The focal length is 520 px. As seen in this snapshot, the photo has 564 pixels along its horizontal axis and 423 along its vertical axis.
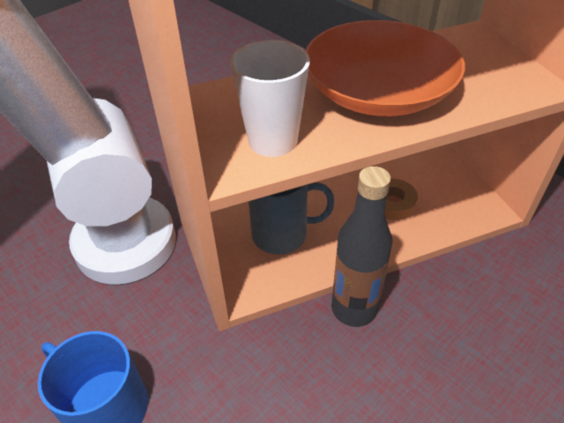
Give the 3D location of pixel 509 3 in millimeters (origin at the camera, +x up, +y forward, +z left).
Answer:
(264, 661, -290)

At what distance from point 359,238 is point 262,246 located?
203 mm

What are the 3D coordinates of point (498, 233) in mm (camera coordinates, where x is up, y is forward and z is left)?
(-31, 750, -312)

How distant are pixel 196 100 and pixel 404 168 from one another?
0.380 metres

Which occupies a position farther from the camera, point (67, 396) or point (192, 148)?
point (67, 396)

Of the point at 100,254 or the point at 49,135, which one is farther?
the point at 100,254

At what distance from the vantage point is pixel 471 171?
2.708ft

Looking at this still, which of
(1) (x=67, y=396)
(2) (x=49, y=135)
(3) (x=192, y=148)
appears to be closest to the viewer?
(3) (x=192, y=148)

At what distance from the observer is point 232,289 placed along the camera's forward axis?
0.679 meters

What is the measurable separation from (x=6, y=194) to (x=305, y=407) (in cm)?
58.0

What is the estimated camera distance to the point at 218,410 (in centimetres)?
58.6

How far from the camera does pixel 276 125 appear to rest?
49.7 cm

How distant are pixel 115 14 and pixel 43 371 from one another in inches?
38.05

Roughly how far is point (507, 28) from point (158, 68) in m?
0.481

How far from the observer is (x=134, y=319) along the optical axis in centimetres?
66.8

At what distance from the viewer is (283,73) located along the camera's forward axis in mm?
521

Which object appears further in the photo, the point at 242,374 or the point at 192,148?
the point at 242,374

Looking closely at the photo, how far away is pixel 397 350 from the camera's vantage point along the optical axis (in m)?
0.632

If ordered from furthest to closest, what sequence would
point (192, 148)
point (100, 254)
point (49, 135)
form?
point (100, 254), point (49, 135), point (192, 148)

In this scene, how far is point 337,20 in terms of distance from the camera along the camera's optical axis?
1006mm

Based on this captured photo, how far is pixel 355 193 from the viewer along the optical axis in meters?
0.796

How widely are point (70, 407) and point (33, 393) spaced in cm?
5.3

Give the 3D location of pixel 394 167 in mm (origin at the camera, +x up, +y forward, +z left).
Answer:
(70, 834, -180)
